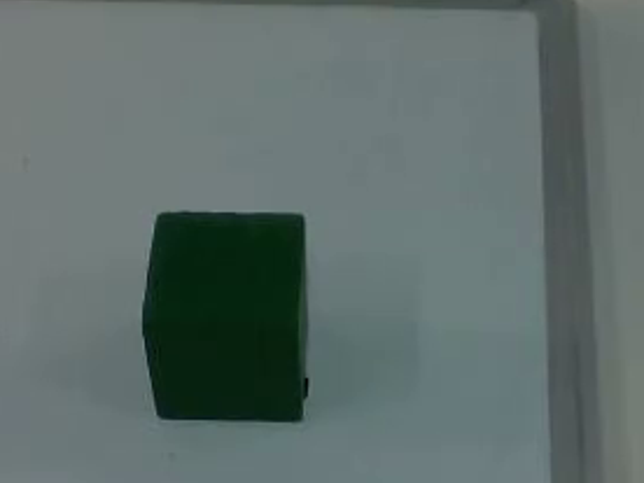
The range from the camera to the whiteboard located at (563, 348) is 483 mm.
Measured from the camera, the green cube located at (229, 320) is 427 mm away.
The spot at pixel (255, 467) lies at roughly 452 mm from the camera.
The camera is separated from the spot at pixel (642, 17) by 612 mm.
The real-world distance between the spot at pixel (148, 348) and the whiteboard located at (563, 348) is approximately 143 mm.
